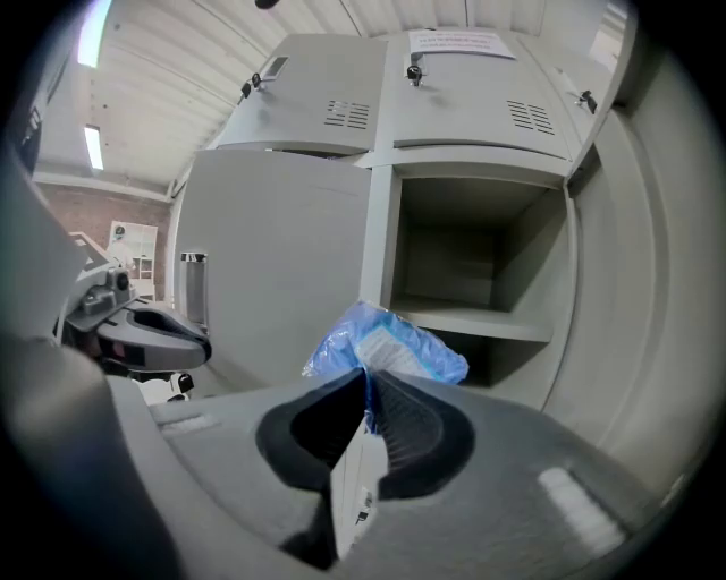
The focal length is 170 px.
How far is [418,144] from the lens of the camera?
0.195 m

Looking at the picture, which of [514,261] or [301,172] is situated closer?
[301,172]

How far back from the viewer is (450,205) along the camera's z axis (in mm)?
351

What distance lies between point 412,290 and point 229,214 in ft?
1.830

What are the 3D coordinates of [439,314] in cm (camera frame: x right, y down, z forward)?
(12.3, 4.7, 26.6)

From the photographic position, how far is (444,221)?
471mm

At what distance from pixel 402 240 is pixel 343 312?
11.42 inches

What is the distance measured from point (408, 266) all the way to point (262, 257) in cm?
50.2

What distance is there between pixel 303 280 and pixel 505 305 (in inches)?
19.23

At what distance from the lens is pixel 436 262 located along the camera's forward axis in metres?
0.571

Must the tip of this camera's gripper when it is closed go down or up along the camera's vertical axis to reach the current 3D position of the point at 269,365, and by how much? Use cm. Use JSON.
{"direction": "down", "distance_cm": 5.7}

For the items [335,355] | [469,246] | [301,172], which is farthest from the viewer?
[469,246]

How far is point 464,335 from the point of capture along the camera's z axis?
545 millimetres

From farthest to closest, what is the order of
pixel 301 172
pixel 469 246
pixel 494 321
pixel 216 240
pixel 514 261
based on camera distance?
pixel 469 246
pixel 514 261
pixel 494 321
pixel 301 172
pixel 216 240

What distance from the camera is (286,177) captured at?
191 millimetres

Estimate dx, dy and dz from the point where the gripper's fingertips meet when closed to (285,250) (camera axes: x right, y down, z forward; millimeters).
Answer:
(-93, -97, 95)

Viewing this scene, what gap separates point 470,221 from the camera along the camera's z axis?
431 mm

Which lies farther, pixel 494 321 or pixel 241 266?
pixel 494 321

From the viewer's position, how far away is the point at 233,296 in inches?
7.30

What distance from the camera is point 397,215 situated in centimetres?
23.1

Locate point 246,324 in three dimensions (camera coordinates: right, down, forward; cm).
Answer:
(-15.2, 5.0, 19.4)

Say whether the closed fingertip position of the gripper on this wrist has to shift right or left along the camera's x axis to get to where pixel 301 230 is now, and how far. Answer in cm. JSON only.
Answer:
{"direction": "left", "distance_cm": 7.4}

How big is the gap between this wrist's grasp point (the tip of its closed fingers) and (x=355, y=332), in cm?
3.7

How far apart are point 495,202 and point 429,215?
0.609 ft

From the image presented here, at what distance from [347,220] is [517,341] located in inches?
16.48

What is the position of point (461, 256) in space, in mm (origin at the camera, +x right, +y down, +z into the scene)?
(331, -100, 539)

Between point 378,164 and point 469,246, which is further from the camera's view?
point 469,246
